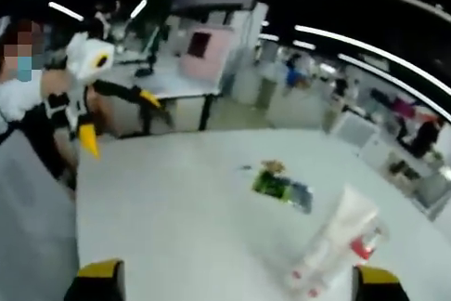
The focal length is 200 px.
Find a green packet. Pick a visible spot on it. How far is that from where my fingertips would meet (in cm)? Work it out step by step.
Where the fingertips would meet: pixel (255, 256), depth ~ 12.8 cm
Green packet: pixel (279, 187), depth ~ 51.9 cm
Ahead = object depth - fingertip depth = 51.9 - 12.8 = 39.1 cm
Right of the fingertips ~ 9.7 cm
Down from the fingertips ~ -2.5 cm
Straight-line distance = sqrt(ahead**2 + right**2 + down**2) = sqrt(39.1**2 + 9.7**2 + (-2.5)**2) = 40.4 cm
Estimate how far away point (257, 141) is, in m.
0.726
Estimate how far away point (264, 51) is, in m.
3.688
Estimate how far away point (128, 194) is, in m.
0.363
